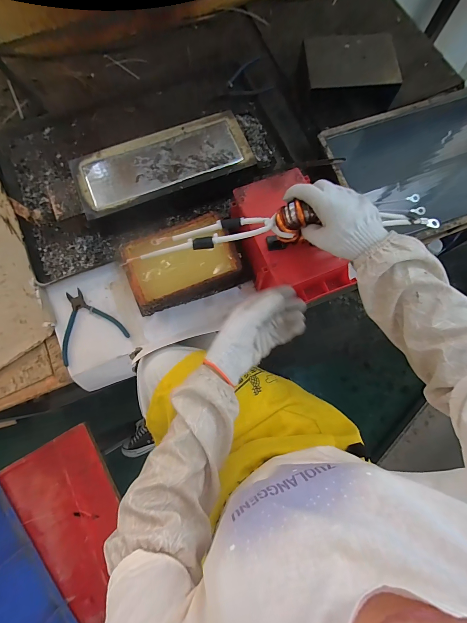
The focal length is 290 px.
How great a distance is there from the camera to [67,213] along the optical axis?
0.553 m

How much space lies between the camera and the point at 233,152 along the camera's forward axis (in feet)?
1.895

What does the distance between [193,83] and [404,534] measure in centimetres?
90.4

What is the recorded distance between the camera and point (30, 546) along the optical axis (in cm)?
53.3

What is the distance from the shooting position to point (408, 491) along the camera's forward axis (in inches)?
9.45

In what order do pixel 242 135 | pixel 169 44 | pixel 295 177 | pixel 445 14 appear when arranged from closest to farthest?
pixel 295 177 < pixel 242 135 < pixel 169 44 < pixel 445 14

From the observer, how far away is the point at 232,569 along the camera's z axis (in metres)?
0.219

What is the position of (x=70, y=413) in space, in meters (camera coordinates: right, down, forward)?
(-0.708, 0.441, 1.263)

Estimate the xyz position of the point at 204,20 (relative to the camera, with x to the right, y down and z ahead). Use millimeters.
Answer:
(-78, -792, 793)

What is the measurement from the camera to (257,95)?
27.36 inches

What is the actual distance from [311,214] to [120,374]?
0.448 m

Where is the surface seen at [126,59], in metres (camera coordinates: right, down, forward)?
(-0.278, -0.655, 0.759)

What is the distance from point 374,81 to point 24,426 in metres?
1.690

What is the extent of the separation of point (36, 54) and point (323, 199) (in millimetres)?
867

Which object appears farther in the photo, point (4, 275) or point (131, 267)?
point (4, 275)

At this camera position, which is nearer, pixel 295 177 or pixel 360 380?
pixel 295 177

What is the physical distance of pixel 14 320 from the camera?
60.1 centimetres

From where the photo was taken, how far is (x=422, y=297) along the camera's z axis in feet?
1.138

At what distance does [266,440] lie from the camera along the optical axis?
44.1 cm

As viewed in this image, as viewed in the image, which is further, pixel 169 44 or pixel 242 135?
pixel 169 44

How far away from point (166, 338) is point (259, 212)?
290mm

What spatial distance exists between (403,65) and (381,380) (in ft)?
3.748

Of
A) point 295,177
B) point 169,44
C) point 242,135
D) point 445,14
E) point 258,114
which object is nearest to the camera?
point 295,177
